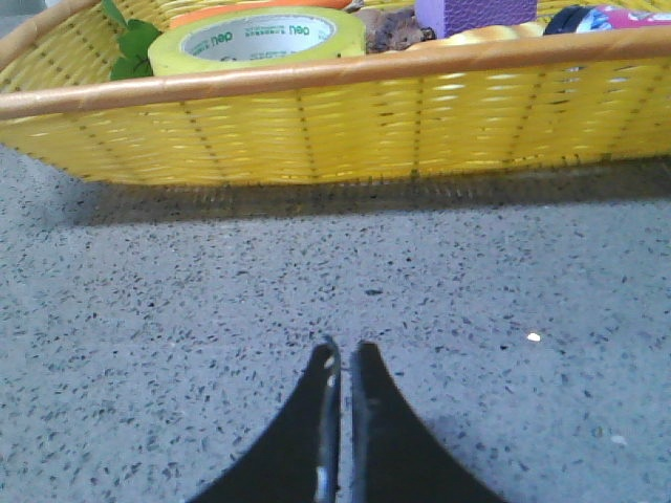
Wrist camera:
Query: Locate a yellow basket and estimate the distance from the camera (cm).
Result: x=315, y=126, 20.9 cm
Query: Could you tell me how far apart the point at x=203, y=62 and the point at x=450, y=369 really are? Answer in a sentence.
Result: The Euclidean distance from the point at x=203, y=62 to the point at x=450, y=369 measures 18.0 cm.
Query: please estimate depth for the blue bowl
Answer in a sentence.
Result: There isn't a blue bowl in this view.
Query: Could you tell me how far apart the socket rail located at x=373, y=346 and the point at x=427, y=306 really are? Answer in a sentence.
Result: I can't spot any socket rail.
Query: Give the depth of the point at x=587, y=17 relative to the camera. Answer in a sentence.
Result: The depth of the point at x=587, y=17 is 25.0 cm.
